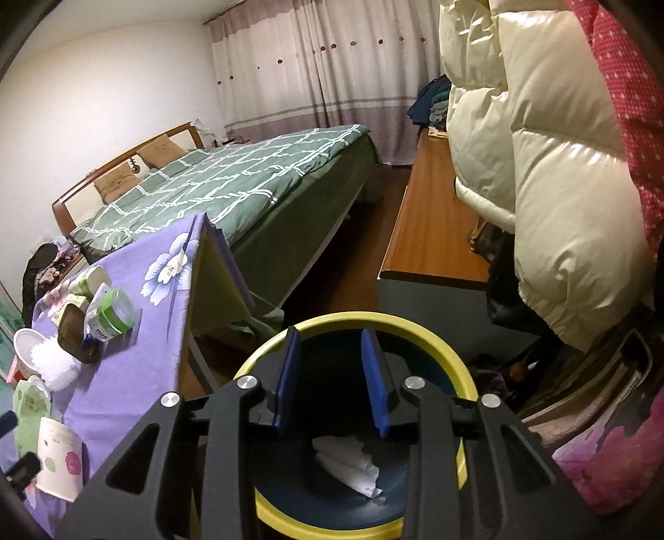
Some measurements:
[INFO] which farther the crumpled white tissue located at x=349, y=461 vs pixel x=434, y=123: Pixel x=434, y=123.
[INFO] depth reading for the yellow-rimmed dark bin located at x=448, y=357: 20.7 cm.
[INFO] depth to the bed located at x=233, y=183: 115.5 cm.
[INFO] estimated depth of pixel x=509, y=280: 24.0 cm.
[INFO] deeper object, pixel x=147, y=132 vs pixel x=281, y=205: Pixel x=147, y=132.
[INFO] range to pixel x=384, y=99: 213.5 cm.
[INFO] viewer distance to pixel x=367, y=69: 197.9 cm.
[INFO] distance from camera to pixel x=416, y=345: 23.7 cm.
